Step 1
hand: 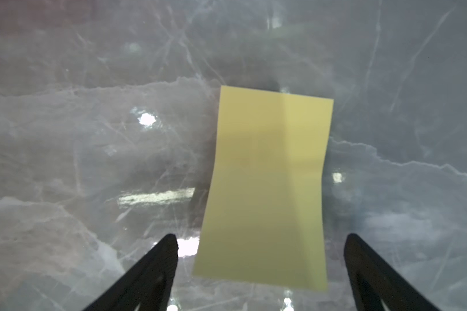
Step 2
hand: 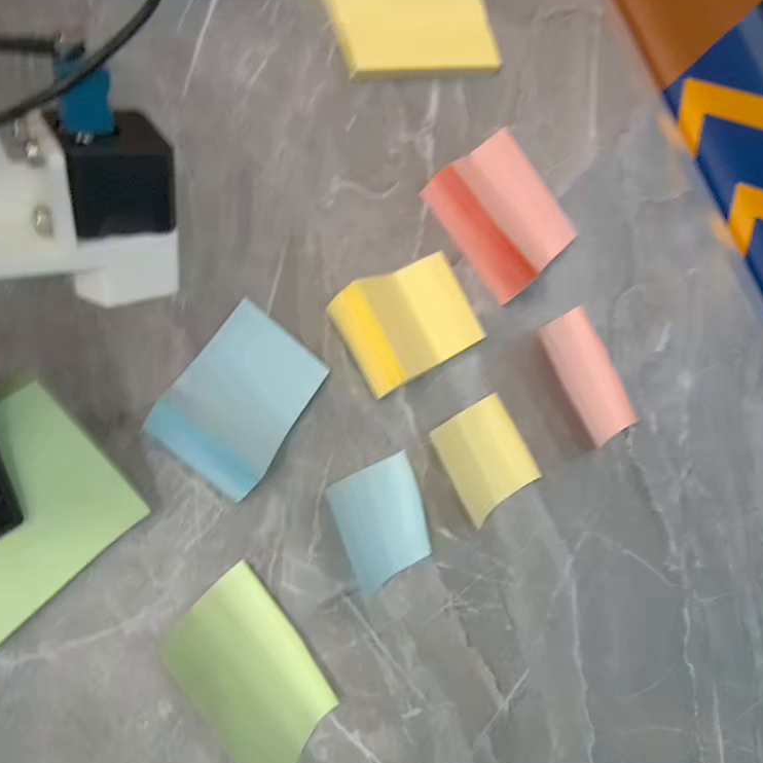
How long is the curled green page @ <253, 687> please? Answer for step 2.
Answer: I'd say 3.1 inches.
